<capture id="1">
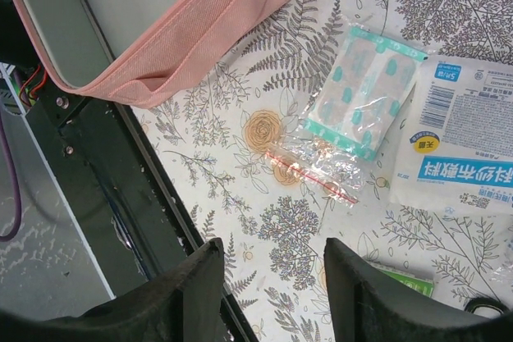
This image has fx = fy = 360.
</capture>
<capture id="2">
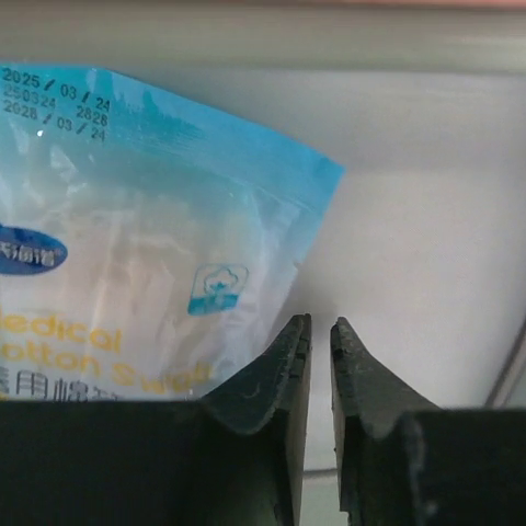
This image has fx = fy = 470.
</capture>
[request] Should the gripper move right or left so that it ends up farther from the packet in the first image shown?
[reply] left
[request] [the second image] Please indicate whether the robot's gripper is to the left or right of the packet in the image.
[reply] right
